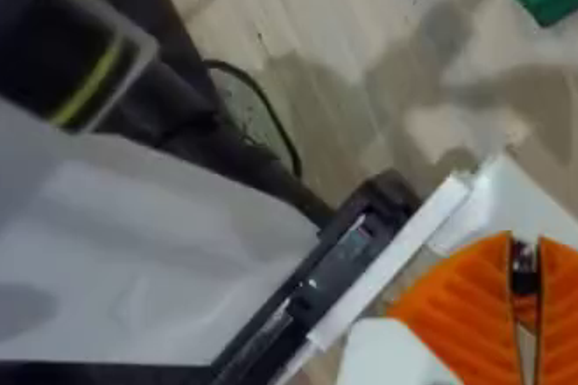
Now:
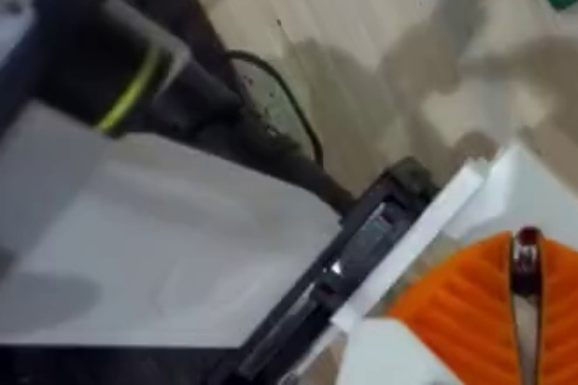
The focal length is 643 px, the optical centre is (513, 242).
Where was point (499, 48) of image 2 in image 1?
[483, 64]
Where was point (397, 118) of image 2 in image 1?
[379, 134]
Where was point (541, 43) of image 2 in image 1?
[526, 59]
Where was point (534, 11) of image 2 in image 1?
[519, 28]
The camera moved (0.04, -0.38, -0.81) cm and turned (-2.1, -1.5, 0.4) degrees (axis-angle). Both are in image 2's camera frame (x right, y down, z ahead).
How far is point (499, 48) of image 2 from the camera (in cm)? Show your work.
Same point in image 1: (483, 64)
Lens distortion: small
With the camera's turn undone = (483, 64) rotated by (2.1, 1.5, -0.4) degrees = (498, 39)
Disparity in y = 39 − 48 = -9 px, too small to triangulate
Depth ≈ 43.1 cm
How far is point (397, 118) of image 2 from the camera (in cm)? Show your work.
Same point in image 1: (379, 134)
Lens distortion: small
With the camera's turn undone = (379, 134) rotated by (2.1, 1.5, -0.4) degrees = (395, 111)
Disparity in y = 111 − 118 = -7 px, too small to triangulate
Depth ≈ 44.8 cm
